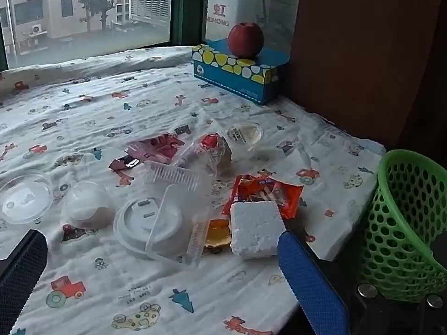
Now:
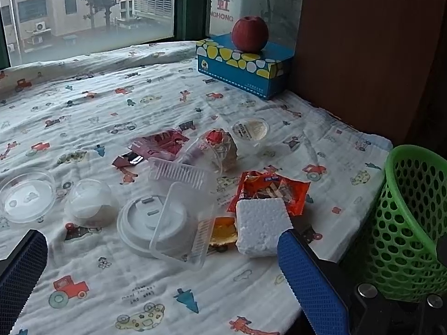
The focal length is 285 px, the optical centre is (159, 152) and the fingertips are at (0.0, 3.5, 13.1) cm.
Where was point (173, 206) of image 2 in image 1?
[169, 209]
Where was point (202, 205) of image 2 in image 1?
[197, 208]
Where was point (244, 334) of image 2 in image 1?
[239, 333]
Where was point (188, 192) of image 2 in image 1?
[183, 195]
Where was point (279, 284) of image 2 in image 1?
[273, 284]
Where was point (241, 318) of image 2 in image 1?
[236, 318]
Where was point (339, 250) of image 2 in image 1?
[332, 252]
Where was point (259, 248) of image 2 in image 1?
[252, 249]
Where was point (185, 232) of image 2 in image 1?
[180, 234]
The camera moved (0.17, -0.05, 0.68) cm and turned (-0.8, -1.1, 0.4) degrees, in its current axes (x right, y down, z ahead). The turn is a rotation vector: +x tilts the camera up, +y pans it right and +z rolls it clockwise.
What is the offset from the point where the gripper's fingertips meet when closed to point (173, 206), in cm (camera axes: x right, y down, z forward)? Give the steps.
In image 1: (169, 209)
Lens distortion: small
With the camera's turn undone = (169, 209) rotated by (0.8, 1.1, -0.4) degrees = (175, 205)
Disparity in x = 175 - 173 = 2 px, too small to triangulate
Estimated depth ≈ 33.8 cm
Right of the camera = (x - centre x) * depth / focal length = (173 - 159) * 33.8 / 285 = 1.7 cm
Down from the camera = (y - centre y) * depth / focal length = (206 - 152) * 33.8 / 285 = 6.4 cm
Offset = (right, down, depth) - fingertips = (1.7, 6.4, 33.8) - (0.0, 3.5, 13.1) = (1.7, 2.9, 20.7) cm
Would the fingertips close on that exact spot? no
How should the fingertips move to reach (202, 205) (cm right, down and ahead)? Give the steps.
In image 1: (197, 208)
Lens distortion: small
With the camera's turn undone = (197, 208) rotated by (0.8, 1.1, -0.4) degrees = (203, 204)
Disparity in x = 203 - 202 = 1 px, too small to triangulate
Estimated depth ≈ 34.0 cm
Right of the camera ≈ 5.2 cm
Down from the camera ≈ 6.5 cm
Offset = (right, down, depth) - fingertips = (5.2, 6.5, 34.0) - (0.0, 3.5, 13.1) = (5.2, 3.0, 20.9) cm
Would the fingertips close on that exact spot? no
